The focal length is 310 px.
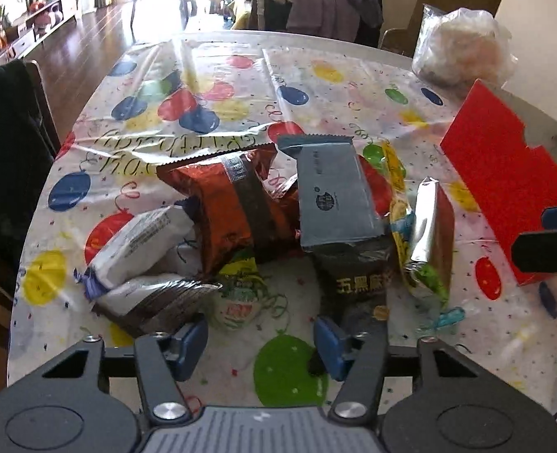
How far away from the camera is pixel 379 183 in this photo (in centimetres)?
23.1

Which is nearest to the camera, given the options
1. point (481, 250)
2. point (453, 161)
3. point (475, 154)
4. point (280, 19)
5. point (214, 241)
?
point (214, 241)

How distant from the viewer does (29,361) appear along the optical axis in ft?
0.428

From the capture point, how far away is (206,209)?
170 mm

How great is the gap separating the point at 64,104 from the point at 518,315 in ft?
7.491

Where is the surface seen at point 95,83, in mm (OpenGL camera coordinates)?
(-1265, 1033, -1730)

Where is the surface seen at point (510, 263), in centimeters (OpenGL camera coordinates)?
(24.0, -3.3, -25.0)

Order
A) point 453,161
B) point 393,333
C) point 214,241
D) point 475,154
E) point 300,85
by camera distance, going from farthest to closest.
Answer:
point 300,85, point 453,161, point 475,154, point 393,333, point 214,241

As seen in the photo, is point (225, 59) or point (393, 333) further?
point (225, 59)

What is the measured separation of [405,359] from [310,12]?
6.351 ft

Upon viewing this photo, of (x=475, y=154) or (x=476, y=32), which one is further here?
(x=476, y=32)

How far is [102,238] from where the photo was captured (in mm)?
194

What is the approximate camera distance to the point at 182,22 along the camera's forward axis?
2687mm

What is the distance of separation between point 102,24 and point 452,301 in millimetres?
4061

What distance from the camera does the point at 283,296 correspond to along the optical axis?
0.192 meters

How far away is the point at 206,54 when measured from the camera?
1.308 feet

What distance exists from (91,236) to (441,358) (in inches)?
8.62

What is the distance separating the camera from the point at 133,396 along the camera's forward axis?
0.448ft

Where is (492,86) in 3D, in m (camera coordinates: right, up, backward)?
(0.267, 0.177, -0.285)

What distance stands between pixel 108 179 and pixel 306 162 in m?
0.161

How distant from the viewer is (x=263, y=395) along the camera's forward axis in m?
0.153

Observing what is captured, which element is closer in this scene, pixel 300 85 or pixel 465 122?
pixel 465 122

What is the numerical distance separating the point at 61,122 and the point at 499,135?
2001mm
